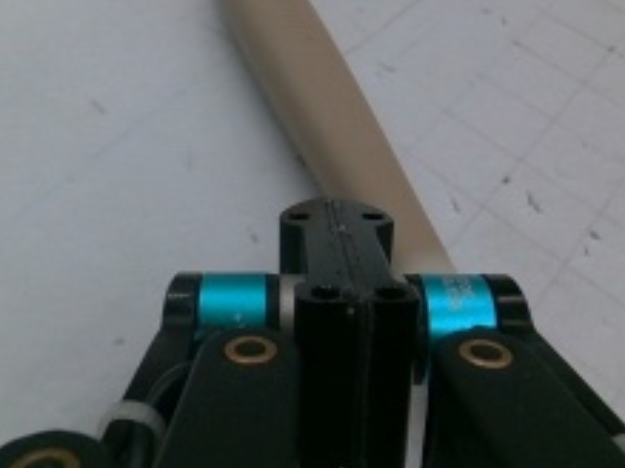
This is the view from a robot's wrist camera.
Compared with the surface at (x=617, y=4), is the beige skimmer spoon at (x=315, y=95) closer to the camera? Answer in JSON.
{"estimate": true}

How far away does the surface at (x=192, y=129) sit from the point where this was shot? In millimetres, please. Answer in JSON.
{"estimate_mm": 161}

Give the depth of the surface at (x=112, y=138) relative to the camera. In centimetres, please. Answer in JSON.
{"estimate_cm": 15.6}

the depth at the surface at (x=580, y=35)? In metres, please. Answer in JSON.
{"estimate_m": 0.197}

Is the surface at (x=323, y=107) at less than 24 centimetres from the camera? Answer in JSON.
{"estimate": true}

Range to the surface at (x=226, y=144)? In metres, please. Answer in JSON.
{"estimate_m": 0.160}

